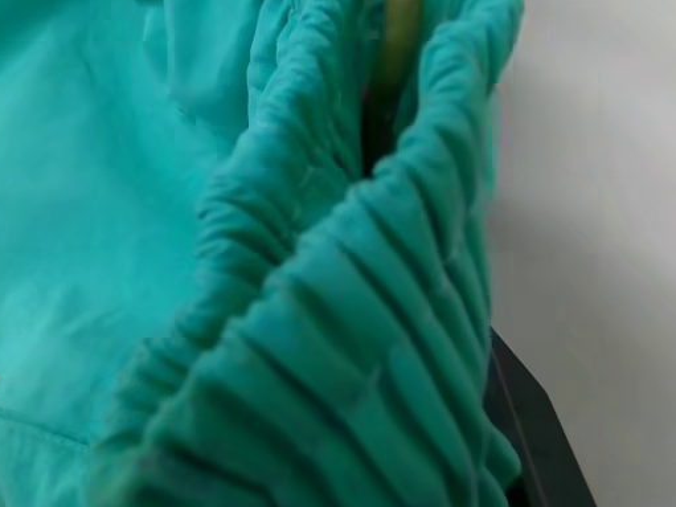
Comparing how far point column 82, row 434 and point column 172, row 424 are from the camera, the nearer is point column 172, row 424.
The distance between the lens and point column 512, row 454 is 0.064 metres.
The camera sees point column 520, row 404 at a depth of 0.072 metres.
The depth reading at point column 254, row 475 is 0.053 metres.
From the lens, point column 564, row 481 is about 0.064 metres away.
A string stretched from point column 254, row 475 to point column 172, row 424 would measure 0.011 metres.
